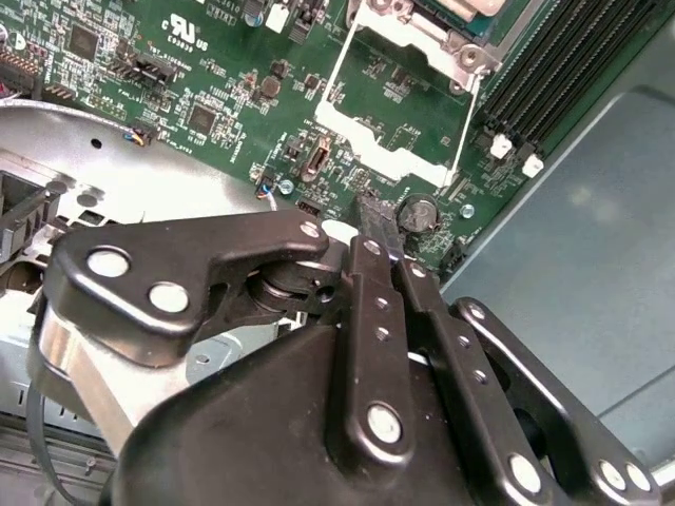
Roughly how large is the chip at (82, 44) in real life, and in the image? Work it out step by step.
True size ≈ 1.2 cm
Endpoints: (80, 56), (86, 29)
Apparent size = √((86 - 80)² + (56 - 29)²) = 28 px
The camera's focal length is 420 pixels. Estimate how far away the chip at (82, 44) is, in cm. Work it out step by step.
Depth = focal length · true size / apparent size = 420 · 1.2 / 28 = 18.0 cm
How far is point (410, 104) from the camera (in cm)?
19.9
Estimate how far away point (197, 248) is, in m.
0.09
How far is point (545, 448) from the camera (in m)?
0.10
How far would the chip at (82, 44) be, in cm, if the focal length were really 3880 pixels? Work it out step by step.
Depth = focal length · true size / apparent size = 3880 · 1.2 / 28 = 166.3 cm
